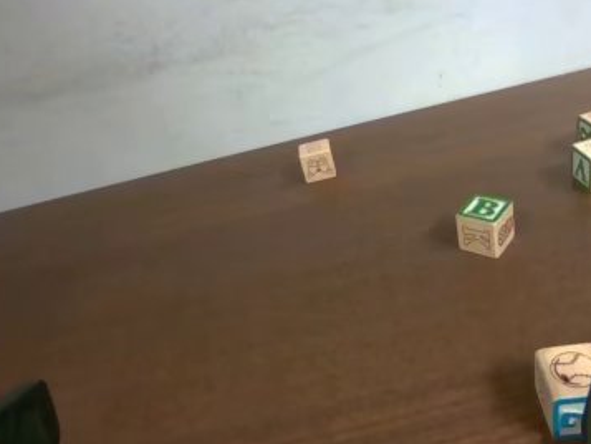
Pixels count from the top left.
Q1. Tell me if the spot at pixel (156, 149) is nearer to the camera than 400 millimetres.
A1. no

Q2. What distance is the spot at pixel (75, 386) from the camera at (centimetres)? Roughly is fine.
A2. Maybe 37 centimetres.

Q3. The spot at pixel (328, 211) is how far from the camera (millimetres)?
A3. Its depth is about 479 millimetres.

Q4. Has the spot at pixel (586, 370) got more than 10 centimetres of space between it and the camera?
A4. yes

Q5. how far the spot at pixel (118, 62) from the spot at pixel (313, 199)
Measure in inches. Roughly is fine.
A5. Looks like 11 inches.

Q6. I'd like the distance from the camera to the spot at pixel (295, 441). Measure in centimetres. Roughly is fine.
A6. Close to 29 centimetres.

